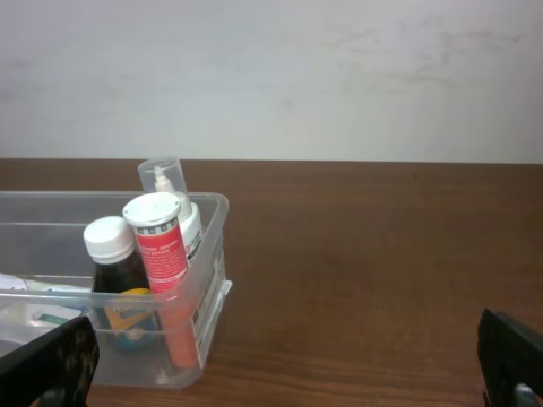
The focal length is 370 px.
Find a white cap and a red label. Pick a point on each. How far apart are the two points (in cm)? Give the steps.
White cap: pixel (109, 237), depth ≈ 25.1 cm
Red label: pixel (161, 247), depth ≈ 22.7 cm
Difference in the image plane ≈ 4.3 cm
Depth difference = 25.1 - 22.7 = 2.4 cm
Straight-line distance = sqrt(difference in the image plane^2 + depth difference^2) = sqrt(4.3^2 + 2.4^2) = 4.9 cm
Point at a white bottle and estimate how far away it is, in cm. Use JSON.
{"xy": [189, 216], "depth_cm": 28.7}
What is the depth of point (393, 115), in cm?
58.5
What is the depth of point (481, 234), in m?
0.421
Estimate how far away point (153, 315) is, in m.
0.227
